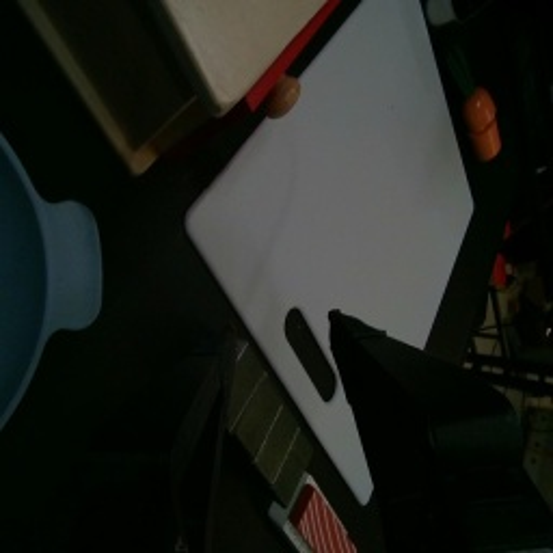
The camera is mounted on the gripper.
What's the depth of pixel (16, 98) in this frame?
Looks like 15.9 centimeters.
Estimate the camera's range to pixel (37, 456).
About 17.1 centimeters from the camera.
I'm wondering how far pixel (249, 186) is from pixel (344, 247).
It's about 10.3 centimeters.
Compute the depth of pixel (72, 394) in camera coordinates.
It's roughly 17.9 centimeters from the lens.
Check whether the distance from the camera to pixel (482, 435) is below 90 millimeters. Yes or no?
yes
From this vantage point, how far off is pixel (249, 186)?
Pixel (249, 186) sits about 23.8 centimeters away.
